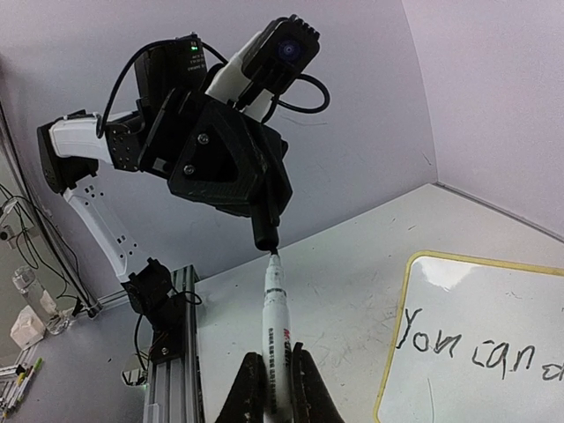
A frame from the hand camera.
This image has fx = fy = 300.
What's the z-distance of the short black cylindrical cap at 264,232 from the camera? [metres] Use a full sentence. From the viewpoint of this photo, the short black cylindrical cap at 264,232 is 0.140 metres away.
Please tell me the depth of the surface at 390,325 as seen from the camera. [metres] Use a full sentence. Measured from the camera, the surface at 390,325 is 0.429 metres away.
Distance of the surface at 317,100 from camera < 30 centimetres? no
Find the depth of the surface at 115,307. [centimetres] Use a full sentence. In camera coordinates, the surface at 115,307 has a depth of 71.0 centimetres.
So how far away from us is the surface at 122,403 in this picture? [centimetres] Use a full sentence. Relative to the camera, the surface at 122,403 sits at a depth of 41.5 centimetres.
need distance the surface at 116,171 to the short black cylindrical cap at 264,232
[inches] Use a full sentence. The estimated distance from the short black cylindrical cap at 264,232 to the surface at 116,171 is 24.1 inches.
